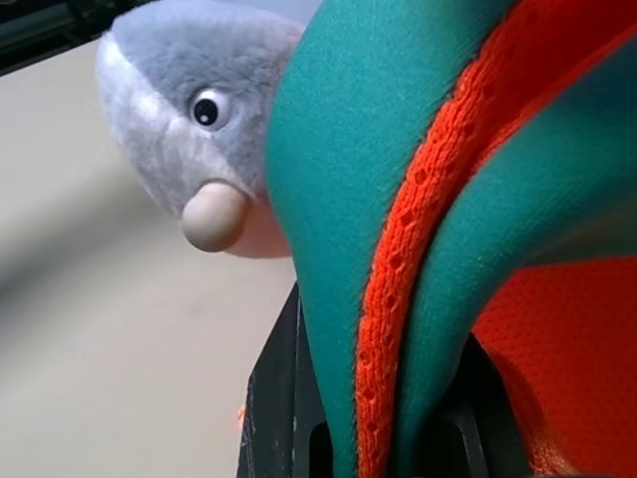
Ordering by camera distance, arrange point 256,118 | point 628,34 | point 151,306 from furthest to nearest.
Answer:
point 151,306, point 256,118, point 628,34

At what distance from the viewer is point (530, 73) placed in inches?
2.30

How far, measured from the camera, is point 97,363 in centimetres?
30.1

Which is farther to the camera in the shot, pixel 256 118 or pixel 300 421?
pixel 256 118

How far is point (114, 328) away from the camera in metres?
0.320

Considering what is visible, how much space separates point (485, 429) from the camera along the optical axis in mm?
74

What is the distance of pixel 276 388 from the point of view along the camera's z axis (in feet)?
0.269

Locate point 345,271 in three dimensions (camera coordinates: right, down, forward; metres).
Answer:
(0.003, 0.004, 0.067)

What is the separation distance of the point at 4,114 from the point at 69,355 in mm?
361

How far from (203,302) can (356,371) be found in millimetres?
270

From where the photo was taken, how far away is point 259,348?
0.972 feet

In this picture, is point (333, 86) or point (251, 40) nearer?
point (333, 86)

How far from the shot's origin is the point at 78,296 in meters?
0.342

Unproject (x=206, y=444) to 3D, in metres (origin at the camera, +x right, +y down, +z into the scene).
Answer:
(-0.054, 0.099, 0.258)

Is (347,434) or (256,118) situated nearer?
(347,434)

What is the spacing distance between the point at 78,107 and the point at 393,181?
556 mm

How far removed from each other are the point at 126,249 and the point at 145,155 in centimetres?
26.5

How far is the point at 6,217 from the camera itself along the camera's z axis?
0.416 m

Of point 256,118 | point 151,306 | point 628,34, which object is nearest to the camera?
point 628,34

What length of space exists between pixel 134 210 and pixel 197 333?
140 mm

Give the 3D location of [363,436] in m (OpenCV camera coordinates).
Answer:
(0.006, 0.026, 0.070)

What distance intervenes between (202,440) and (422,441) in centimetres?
20.9

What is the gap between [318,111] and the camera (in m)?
0.070
